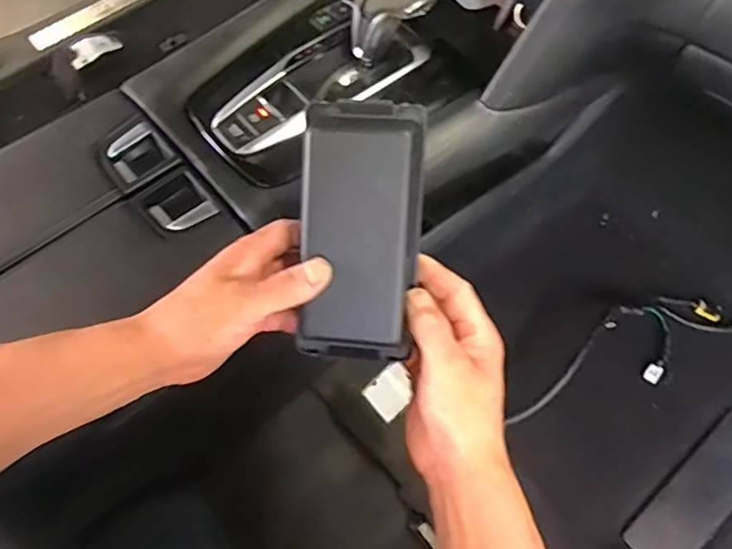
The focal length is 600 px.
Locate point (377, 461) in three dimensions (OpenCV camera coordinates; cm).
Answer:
(1.5, 24.7, 81.4)

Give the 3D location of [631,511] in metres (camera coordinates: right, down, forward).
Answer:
(0.350, 0.309, 0.815)

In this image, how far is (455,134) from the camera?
0.517 meters

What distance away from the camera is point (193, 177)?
0.480 m

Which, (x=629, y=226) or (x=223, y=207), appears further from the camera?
(x=629, y=226)

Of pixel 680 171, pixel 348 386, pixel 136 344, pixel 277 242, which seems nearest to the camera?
pixel 136 344

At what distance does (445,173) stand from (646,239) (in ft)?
2.014

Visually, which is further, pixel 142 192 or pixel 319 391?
pixel 319 391

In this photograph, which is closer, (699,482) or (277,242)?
(277,242)

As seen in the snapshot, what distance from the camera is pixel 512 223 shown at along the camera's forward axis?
37.27 inches

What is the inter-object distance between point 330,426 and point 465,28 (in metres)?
0.533

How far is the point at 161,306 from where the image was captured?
1.241ft

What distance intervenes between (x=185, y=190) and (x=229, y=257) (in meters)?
0.130

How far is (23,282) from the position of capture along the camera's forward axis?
0.435 metres

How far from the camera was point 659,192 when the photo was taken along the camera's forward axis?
37.53 inches

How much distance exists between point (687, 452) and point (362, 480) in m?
0.443

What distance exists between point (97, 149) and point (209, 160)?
0.300 feet

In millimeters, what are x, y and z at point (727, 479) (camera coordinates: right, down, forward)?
(480, 271, 822)

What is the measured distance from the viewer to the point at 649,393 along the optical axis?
86.1 cm

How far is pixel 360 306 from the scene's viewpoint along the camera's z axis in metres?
0.398

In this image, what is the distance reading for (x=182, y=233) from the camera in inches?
17.95

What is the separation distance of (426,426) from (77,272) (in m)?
0.275

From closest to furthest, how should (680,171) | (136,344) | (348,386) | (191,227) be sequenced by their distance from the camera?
(136,344) → (191,227) → (348,386) → (680,171)
